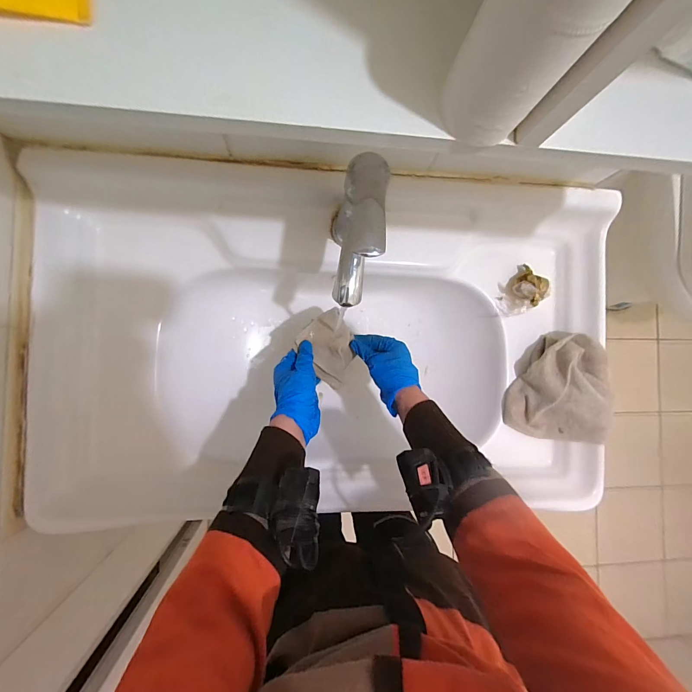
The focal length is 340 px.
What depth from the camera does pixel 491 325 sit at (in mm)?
571

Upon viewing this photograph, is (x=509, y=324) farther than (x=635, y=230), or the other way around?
(x=635, y=230)

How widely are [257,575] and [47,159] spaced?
0.548 meters

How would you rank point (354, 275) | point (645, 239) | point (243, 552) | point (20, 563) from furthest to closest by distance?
point (645, 239) → point (20, 563) → point (354, 275) → point (243, 552)

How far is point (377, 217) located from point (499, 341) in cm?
35.2

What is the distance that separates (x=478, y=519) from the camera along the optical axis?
1.115ft

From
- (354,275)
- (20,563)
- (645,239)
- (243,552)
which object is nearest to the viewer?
(243,552)

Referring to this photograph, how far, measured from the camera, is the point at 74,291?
476 millimetres

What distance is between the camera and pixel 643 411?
5.143 feet

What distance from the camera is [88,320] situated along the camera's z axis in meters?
0.478

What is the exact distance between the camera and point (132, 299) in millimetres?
502

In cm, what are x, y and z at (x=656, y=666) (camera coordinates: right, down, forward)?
(20.0, 20.6, 22.1)

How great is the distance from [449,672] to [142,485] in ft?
1.500

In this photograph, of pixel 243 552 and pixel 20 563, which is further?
pixel 20 563

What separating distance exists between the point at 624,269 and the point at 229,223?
4.627 feet

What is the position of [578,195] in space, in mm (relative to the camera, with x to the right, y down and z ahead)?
(337, -218, 499)

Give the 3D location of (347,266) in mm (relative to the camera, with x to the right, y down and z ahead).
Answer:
(2, -90, 391)

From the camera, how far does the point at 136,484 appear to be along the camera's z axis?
50.3cm

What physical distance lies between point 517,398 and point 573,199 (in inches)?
12.10

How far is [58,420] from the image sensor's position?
45.3 cm

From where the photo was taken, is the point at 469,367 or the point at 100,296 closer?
the point at 100,296

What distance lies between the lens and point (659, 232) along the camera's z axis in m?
1.077

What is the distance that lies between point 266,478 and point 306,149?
38.9cm
